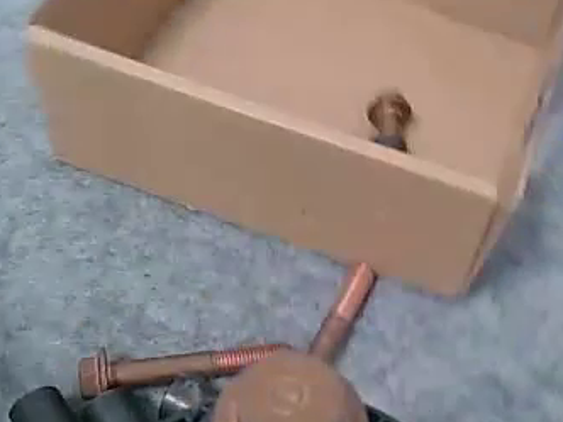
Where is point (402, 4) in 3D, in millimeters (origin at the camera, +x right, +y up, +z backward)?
(65, 110, -418)

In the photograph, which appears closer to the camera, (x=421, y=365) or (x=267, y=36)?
(x=421, y=365)

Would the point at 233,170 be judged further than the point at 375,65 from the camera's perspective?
No

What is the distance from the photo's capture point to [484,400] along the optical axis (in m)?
0.275

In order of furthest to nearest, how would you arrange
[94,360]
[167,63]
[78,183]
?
[167,63], [78,183], [94,360]

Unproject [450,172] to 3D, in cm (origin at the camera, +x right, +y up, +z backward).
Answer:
(5.7, 1.3, -25.7)

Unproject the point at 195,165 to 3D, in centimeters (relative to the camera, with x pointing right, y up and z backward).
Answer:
(-3.3, 1.8, -30.4)

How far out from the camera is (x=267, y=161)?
0.939ft

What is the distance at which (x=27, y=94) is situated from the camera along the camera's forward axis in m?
0.364

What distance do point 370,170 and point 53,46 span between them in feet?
0.411

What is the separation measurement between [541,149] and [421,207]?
0.116 meters

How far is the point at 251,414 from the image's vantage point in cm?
10.6

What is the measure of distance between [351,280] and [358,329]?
0.064 feet

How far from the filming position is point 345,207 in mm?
287

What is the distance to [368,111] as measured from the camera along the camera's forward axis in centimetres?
35.7

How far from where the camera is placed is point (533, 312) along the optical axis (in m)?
0.299

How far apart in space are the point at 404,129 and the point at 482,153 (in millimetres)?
38

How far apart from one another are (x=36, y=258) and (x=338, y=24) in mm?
195

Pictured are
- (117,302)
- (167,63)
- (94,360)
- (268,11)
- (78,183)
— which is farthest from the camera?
(268,11)

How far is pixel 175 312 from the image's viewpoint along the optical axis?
0.295 meters

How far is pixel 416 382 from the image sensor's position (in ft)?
0.916

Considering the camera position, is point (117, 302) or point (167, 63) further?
point (167, 63)
